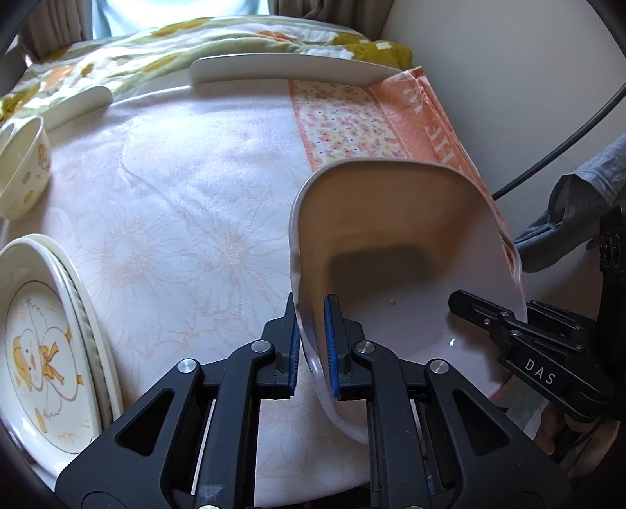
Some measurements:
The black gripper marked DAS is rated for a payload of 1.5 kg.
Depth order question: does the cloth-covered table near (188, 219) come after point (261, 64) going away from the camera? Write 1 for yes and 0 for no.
0

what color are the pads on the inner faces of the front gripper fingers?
Blue

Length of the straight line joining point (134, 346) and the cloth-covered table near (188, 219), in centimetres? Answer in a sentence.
The estimated distance from the cloth-covered table near (188, 219) to point (134, 346) is 9.8 cm.

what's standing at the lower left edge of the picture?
Plates

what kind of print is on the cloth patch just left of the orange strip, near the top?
Small flowers

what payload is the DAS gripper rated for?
1.5 kg

